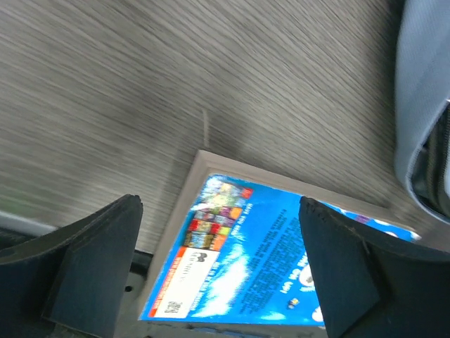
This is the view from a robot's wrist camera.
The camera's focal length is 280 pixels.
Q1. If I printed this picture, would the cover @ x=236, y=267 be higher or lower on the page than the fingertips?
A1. lower

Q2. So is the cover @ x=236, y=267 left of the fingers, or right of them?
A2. right

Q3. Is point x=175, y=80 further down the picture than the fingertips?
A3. no

